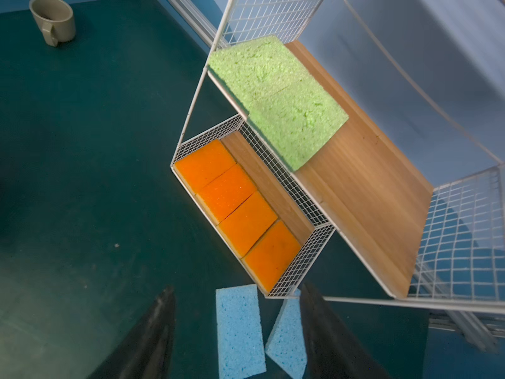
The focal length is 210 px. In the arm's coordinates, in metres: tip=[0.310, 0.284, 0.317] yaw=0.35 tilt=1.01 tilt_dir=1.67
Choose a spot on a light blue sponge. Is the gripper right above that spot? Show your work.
Light blue sponge: pixel (239, 321)
Spot straight below the gripper: (160, 298)
Error right in the picture ~ 0.133 m
Error up in the picture ~ -0.033 m
Picture right, in the arm's axes = (cos(yaw), sin(yaw)) = (cos(0.35), sin(0.35)) = (0.939, 0.343)
Picture up, in the arm's axes = (-sin(yaw), cos(yaw)) = (-0.343, 0.939)
Move = error right * picture right + error up * picture up = 0.133 * (0.939, 0.343) + (-0.033) * (-0.343, 0.939) = (0.136, 0.015) m
Goal = tip + move = (0.310, 0.284) + (0.136, 0.015) = (0.446, 0.299) m
Length of the move = sqrt(0.136**2 + 0.015**2) = 0.137 m
Lined up (within 0.02 m)? 0.137 >= 0.02, so no
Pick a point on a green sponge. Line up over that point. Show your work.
Green sponge: pixel (296, 115)
Spot straight below the gripper: (160, 298)
Error right in the picture ~ 0.084 m
Error up in the picture ~ 0.154 m
Picture right, in the arm's axes = (cos(yaw), sin(yaw)) = (cos(0.35), sin(0.35)) = (0.939, 0.343)
Picture up, in the arm's axes = (-sin(yaw), cos(yaw)) = (-0.343, 0.939)
Move = error right * picture right + error up * picture up = 0.084 * (0.939, 0.343) + 0.154 * (-0.343, 0.939) = (0.026, 0.173) m
Goal = tip + move = (0.310, 0.284) + (0.026, 0.173) = (0.336, 0.457) m
Length of the move = sqrt(0.026**2 + 0.173**2) = 0.175 m
Lined up before the move (within 0.02 m)? 0.175 >= 0.02, so no
